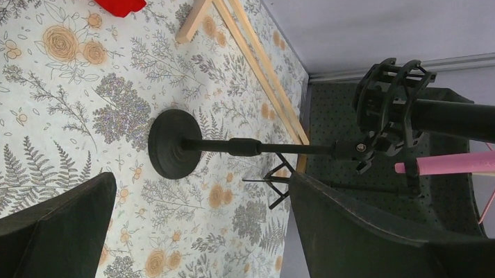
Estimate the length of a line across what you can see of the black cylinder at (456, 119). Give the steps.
True size ≈ 3.0 cm
Opposite edges: (455, 136), (458, 102)
Size in the image = sqrt((458 - 455)^2 + (136 - 102)^2) = 34 px
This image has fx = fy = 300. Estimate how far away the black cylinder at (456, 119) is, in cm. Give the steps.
Distance from the camera = focal length * true size / size in the image = 300 * 3.0 / 34 = 26.5 cm
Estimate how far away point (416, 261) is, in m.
0.061
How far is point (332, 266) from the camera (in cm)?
10.0
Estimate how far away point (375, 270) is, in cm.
7.5
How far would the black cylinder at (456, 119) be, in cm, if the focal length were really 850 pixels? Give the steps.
Distance from the camera = focal length * true size / size in the image = 850 * 3.0 / 34 = 75.0 cm
